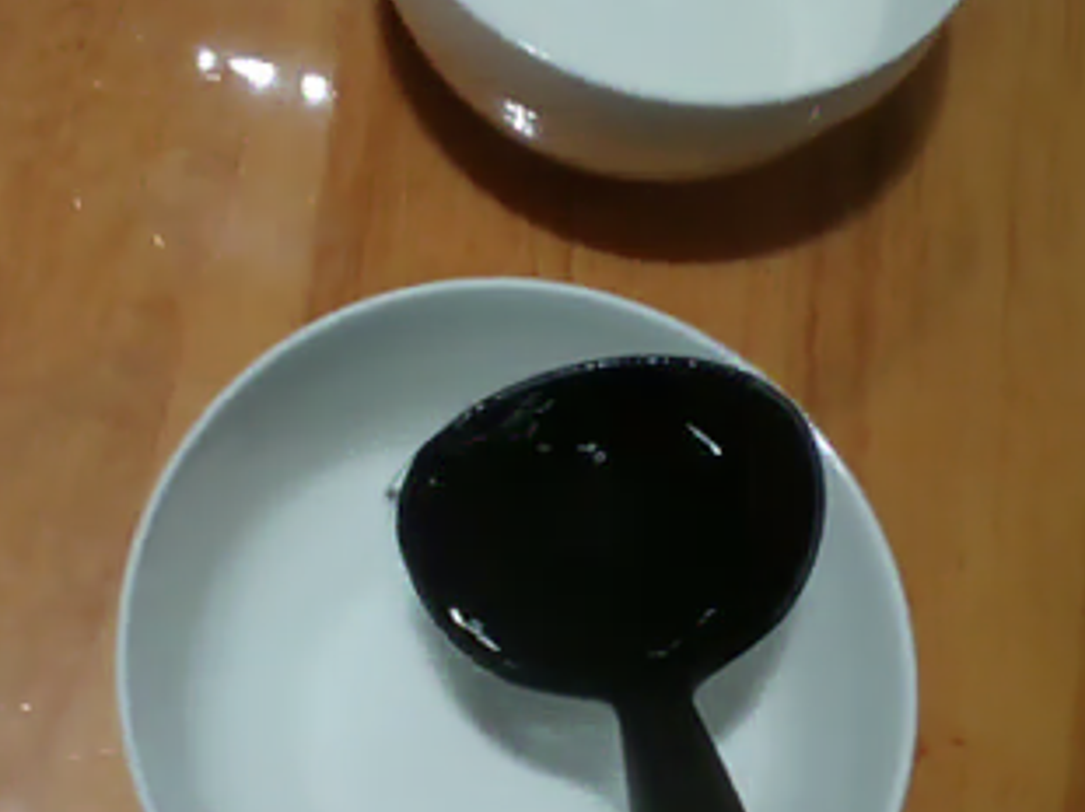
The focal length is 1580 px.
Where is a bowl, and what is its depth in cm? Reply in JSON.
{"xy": [666, 61], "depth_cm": 48.7}
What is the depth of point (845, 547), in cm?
38.2
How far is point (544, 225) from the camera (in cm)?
48.3
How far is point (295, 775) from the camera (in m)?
0.402
